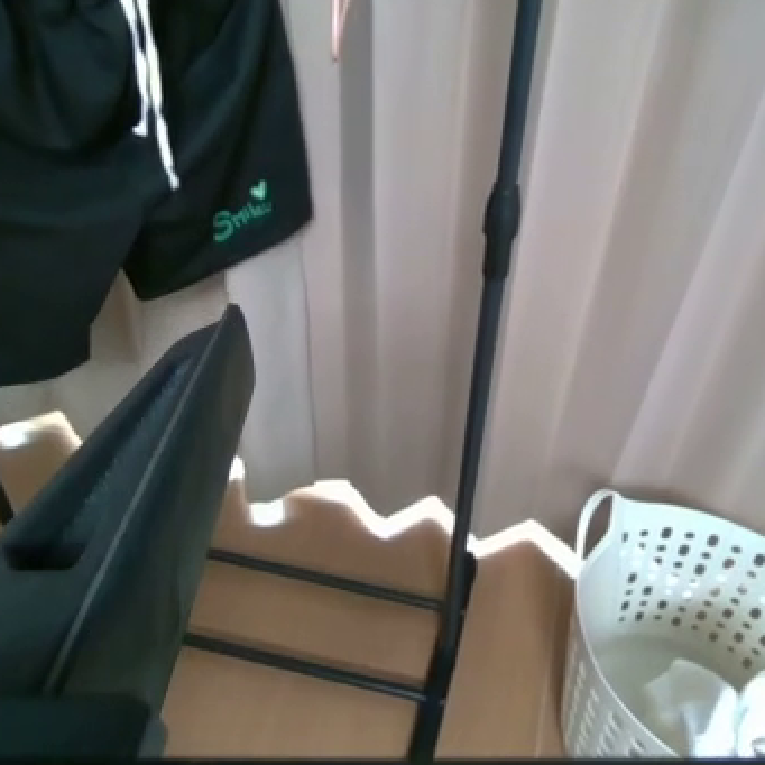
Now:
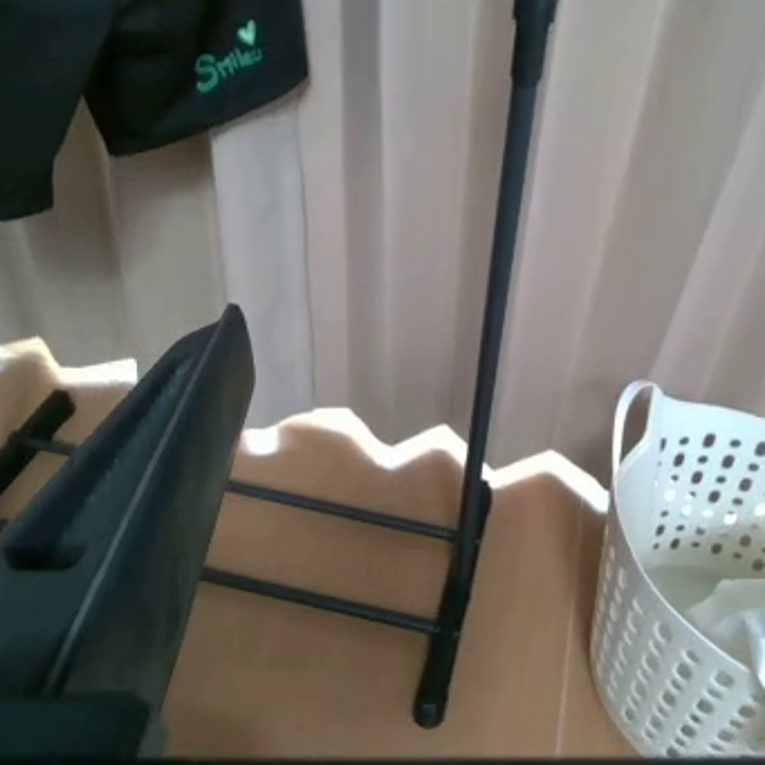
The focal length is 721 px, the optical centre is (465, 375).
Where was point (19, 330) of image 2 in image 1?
[42, 407]
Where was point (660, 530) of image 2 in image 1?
[625, 606]
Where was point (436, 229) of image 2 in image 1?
[424, 340]
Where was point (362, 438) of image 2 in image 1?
[358, 509]
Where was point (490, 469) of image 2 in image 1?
[475, 540]
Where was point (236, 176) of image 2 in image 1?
[248, 296]
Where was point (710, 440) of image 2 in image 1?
[667, 532]
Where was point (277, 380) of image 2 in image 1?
[281, 455]
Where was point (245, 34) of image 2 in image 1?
[257, 191]
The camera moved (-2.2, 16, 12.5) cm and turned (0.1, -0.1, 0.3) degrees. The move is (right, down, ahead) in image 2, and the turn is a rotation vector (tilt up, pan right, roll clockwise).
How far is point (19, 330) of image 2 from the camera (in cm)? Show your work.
Same point in image 1: (42, 407)
Lens distortion: too large to triangulate
Depth ≈ 132.1 cm
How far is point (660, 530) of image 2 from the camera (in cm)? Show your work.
Same point in image 1: (625, 606)
Lens distortion: small
Without the rotation = (625, 606) rotated by (-0.1, 0.1, -0.3) degrees = (628, 607)
Shift in y = 607 - 530 = 77 px
Pixels from centre = 607 - 375 = 232 px
Depth = (focal length * move down - pixels from centre * move ahead) / shift = (721 * 16 - 232 * 12.5) / 77 = (11536 - 2900) / 77 = 8636 / 77 = 112.2 cm
